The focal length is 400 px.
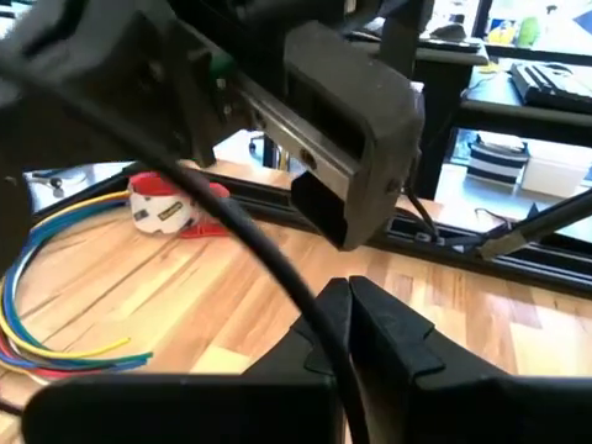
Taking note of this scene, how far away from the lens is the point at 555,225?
1.417 feet

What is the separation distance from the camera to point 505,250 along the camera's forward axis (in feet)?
1.51

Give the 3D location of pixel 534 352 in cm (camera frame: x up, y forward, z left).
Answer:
(-12.4, 37.4, -22.8)

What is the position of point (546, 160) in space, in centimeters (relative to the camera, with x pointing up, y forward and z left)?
(41.5, 267.0, -170.4)

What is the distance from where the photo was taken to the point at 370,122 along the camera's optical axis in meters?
0.08

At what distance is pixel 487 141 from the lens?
2.92m

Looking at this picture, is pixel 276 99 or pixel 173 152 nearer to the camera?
pixel 276 99

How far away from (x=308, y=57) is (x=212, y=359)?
0.31 m

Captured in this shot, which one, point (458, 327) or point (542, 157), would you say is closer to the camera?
point (458, 327)

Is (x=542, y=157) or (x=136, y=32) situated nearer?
(x=136, y=32)

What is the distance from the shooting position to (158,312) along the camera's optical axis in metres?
0.39

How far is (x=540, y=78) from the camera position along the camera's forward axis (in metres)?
0.88

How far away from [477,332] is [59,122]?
15.70 inches

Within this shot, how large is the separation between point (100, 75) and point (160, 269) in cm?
36.7

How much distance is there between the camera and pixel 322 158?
0.330 feet

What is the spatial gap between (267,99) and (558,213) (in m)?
0.43

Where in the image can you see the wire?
(301,290)

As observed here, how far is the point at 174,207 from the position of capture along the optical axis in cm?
49.5
